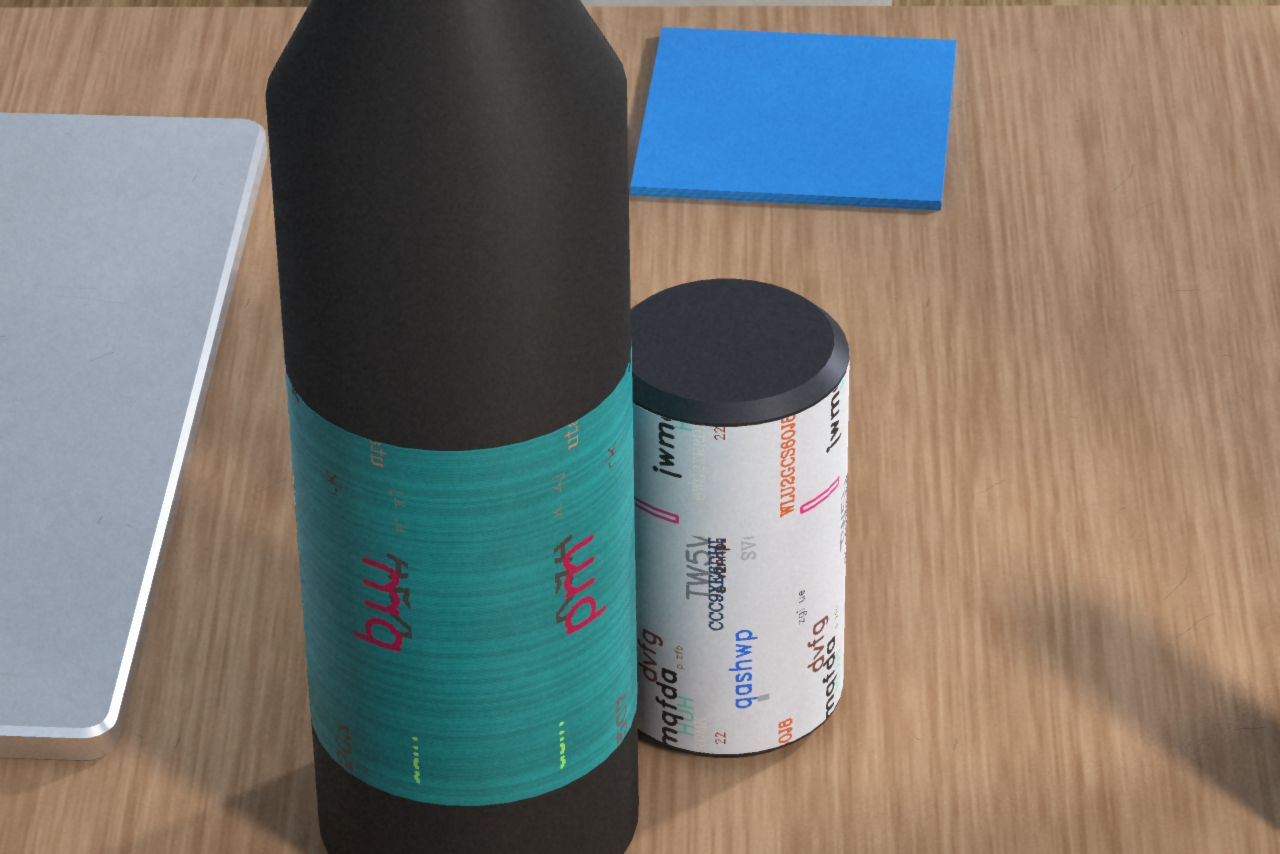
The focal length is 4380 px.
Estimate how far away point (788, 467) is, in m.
1.159
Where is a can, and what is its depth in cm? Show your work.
Position in the image: (738, 515)
Opposite edges: (740, 279), (740, 757)
Apparent size = 757 − 279 = 478 px
True size ≈ 13.3 cm
Distance from the camera = focal length × true size / apparent size = 4380 × 13.3 / 478 = 121.9 cm
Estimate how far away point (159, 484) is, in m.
1.305
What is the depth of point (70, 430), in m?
1.327
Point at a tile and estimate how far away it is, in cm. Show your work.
Position in the image: (797, 119)
Opposite edges: (645, 110), (948, 125)
Apparent size = √((948 − 645)² + (125 − 110)²) = 303 px
True size ≈ 10.3 cm
Distance from the camera = focal length × true size / apparent size = 4380 × 10.3 / 303 = 148.9 cm
